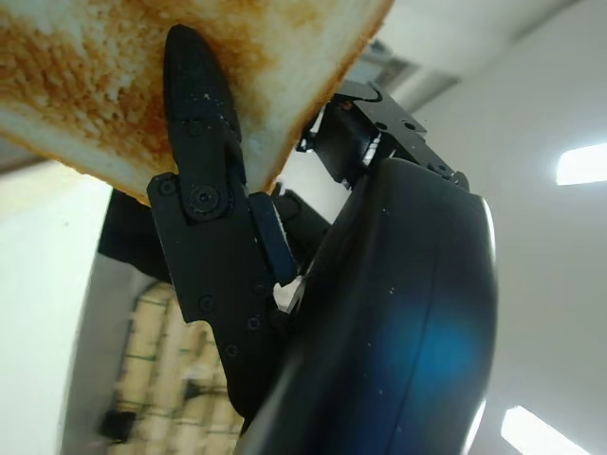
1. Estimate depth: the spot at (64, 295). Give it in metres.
The depth is 0.37m.
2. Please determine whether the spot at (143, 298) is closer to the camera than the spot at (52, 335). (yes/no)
No.
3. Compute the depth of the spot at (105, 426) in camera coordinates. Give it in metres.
I'd estimate 1.86m.
